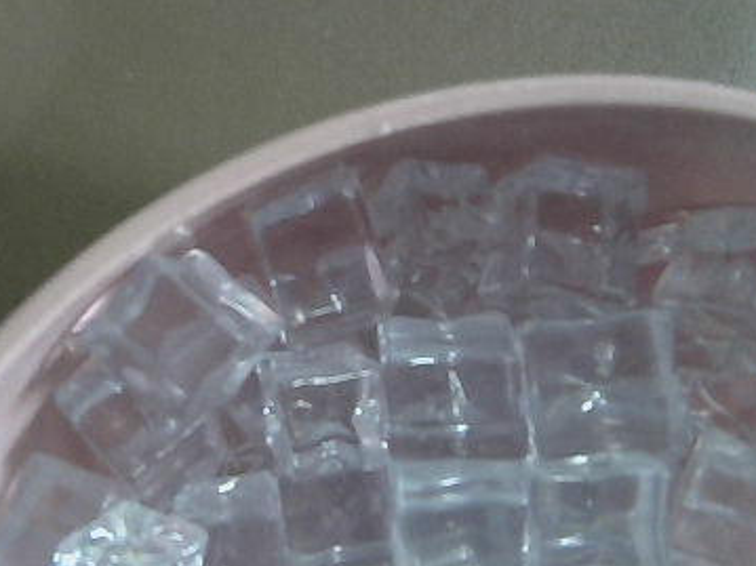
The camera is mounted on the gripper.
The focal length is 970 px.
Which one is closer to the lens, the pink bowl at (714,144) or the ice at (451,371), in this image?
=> the pink bowl
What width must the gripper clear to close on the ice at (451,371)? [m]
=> 0.023 m
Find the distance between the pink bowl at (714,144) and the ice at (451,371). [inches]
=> 2.3 in
